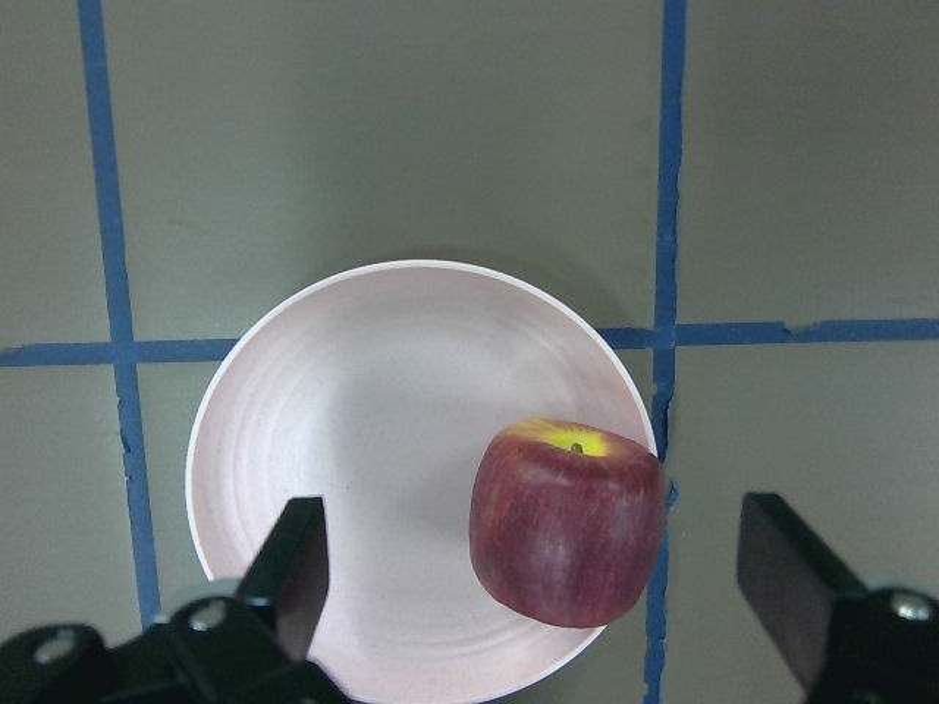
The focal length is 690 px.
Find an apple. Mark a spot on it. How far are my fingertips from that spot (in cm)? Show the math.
Where the fingertips would meet: at (530, 516), depth: about 15.9 cm
Apple: at (568, 495), depth: about 23.9 cm
Forward = object depth - fingertip depth = 23.9 - 15.9 = 8.0 cm
Right of the fingertips: about 1.9 cm
Down from the fingertips: about 1.2 cm
Total distance = sqrt(forward^2 + right^2 + down^2) = sqrt(8.0^2 + 1.9^2 + 1.2^2) = 8.3 cm
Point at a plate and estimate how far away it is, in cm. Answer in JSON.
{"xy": [367, 395], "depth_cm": 30.1}
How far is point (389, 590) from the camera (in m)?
0.315
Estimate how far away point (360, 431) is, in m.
0.304
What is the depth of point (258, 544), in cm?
30.3
